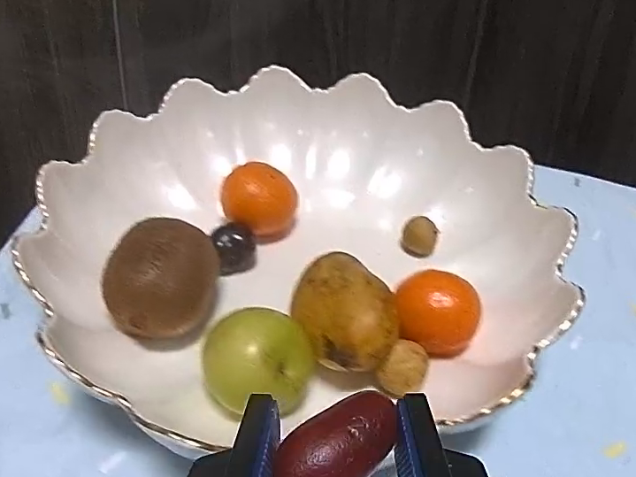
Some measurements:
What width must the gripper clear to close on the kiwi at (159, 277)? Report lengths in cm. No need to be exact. Roughly 6 cm.
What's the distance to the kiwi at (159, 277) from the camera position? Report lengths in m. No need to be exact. The kiwi at (159, 277) sits about 0.24 m away.
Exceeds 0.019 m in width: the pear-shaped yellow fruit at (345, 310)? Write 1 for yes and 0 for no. 1
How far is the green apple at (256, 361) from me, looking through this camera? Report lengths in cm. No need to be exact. It's roughly 21 cm from the lens.
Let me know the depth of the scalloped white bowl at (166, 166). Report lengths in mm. 333 mm.
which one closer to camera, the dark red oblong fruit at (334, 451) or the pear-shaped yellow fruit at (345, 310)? The dark red oblong fruit, by the look of it.
